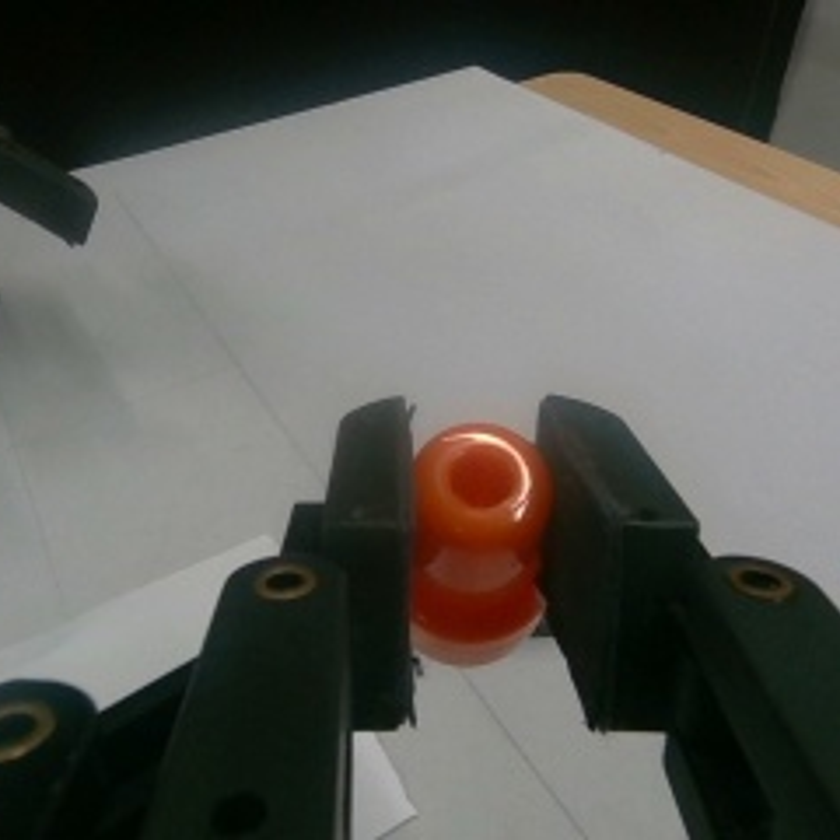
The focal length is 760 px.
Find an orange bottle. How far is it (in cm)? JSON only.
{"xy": [484, 488], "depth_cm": 9.3}
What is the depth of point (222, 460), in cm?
28.2
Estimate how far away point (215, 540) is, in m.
0.254
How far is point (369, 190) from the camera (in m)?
0.438
